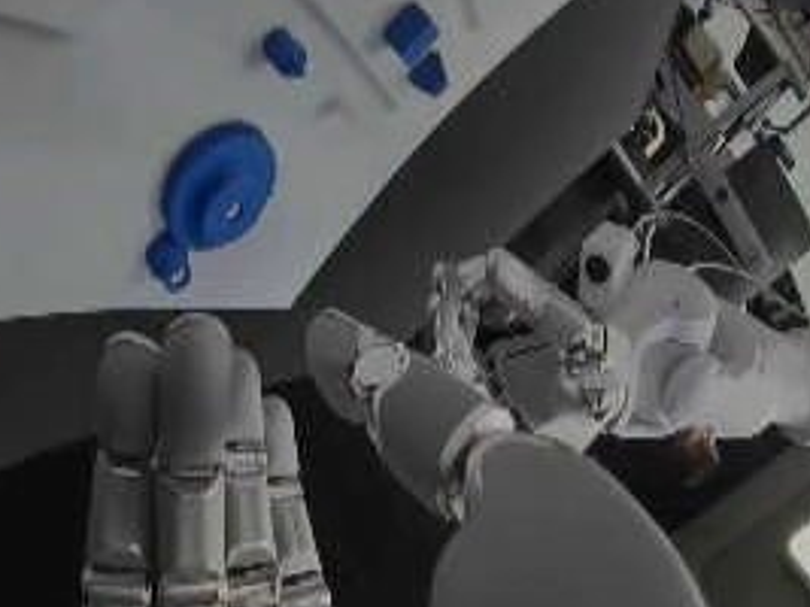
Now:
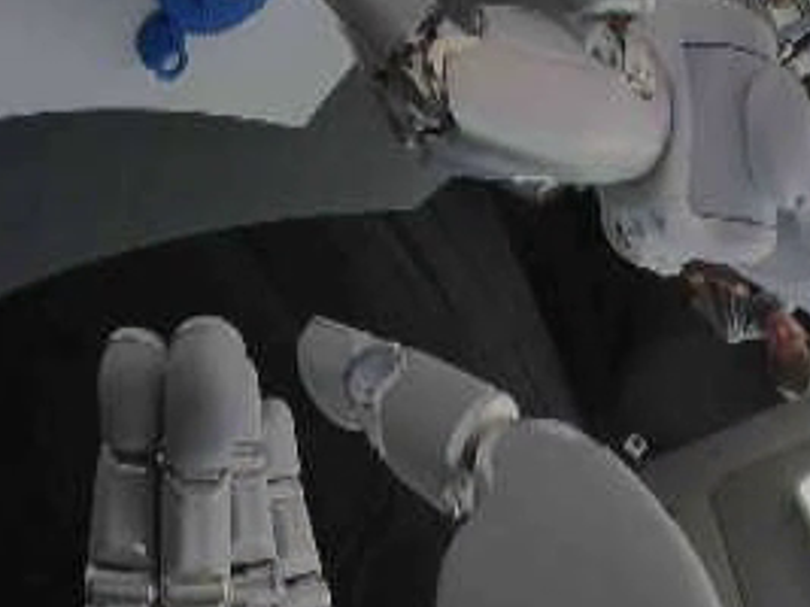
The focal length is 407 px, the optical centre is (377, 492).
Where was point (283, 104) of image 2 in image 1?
[270, 294]
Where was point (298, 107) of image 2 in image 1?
[283, 294]
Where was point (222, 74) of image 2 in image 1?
[220, 279]
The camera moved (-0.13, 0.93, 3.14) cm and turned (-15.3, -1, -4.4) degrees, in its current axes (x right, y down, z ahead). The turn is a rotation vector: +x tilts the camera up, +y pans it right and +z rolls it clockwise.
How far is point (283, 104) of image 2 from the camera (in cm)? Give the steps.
Same point in image 1: (270, 294)
Lens distortion: too large to triangulate
Estimated depth: about 24.3 cm
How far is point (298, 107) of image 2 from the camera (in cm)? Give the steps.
Same point in image 1: (283, 294)
Lens distortion: too large to triangulate
Estimated depth: about 25.9 cm
